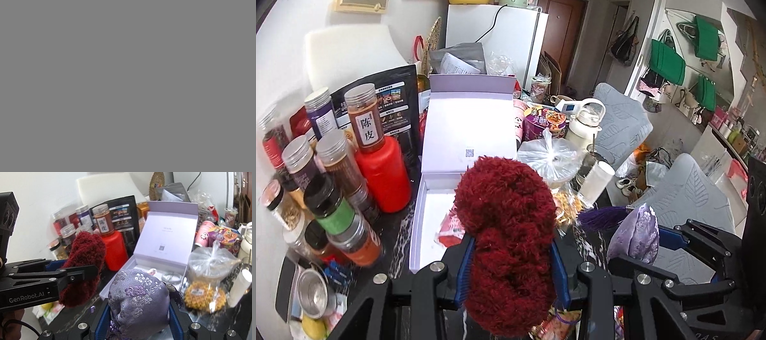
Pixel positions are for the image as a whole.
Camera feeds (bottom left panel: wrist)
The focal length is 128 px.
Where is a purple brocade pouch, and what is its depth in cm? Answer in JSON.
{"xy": [140, 303], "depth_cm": 9.0}
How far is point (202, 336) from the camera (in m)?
0.062
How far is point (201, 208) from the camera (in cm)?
63.4
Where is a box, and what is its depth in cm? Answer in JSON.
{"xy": [162, 242], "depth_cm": 47.6}
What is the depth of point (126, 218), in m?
0.505
